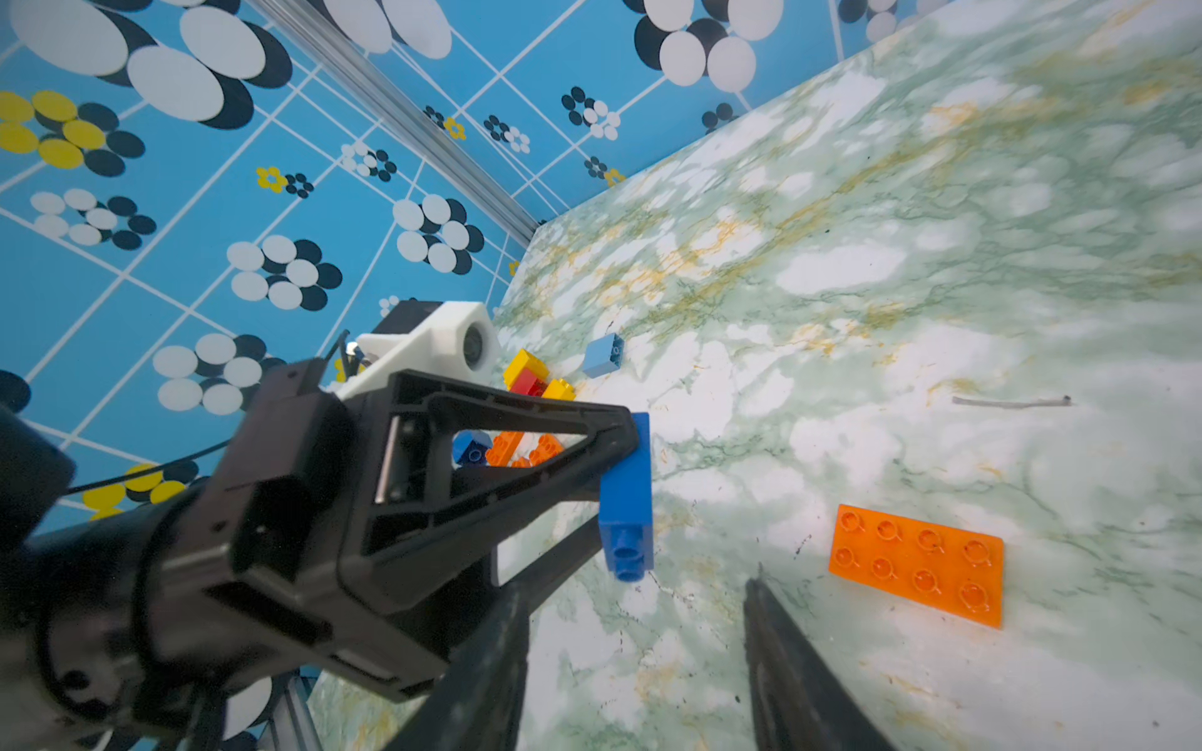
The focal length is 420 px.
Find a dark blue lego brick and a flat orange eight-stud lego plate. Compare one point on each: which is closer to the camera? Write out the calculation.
Dark blue lego brick: pixel (628, 501), depth ≈ 13.0 cm
Flat orange eight-stud lego plate: pixel (917, 566), depth ≈ 18.3 cm
Comparison: 13.0 < 18.3
Answer: dark blue lego brick
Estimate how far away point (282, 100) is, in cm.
58.3
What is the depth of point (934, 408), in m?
0.216
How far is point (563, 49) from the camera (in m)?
0.537
